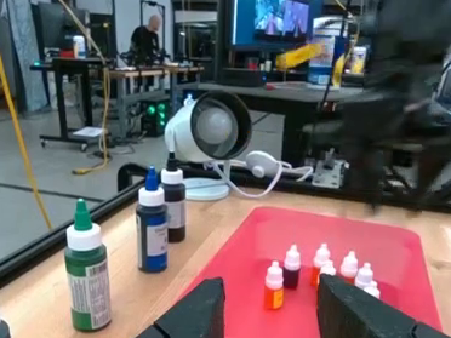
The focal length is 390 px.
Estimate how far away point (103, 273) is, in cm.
33.8
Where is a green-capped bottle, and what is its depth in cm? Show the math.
Pixel: (86, 250)
Opposite edges: (66, 266), (107, 263)
Apparent size = sqrt((107 - 66)^2 + (266 - 263)^2) = 41 px
Actual size: about 3.3 cm
Depth = focal length * actual size / apparent size = 390 * 3.3 / 41 = 31.4 cm
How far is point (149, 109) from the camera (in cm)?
399.2
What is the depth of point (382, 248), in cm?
43.7
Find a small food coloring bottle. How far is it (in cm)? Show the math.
Pixel: (274, 291)
Opposite edges: (273, 261), (273, 309)
Apparent size = 309 - 261 = 48 px
Actual size: about 4.7 cm
Depth = focal length * actual size / apparent size = 390 * 4.7 / 48 = 38.2 cm
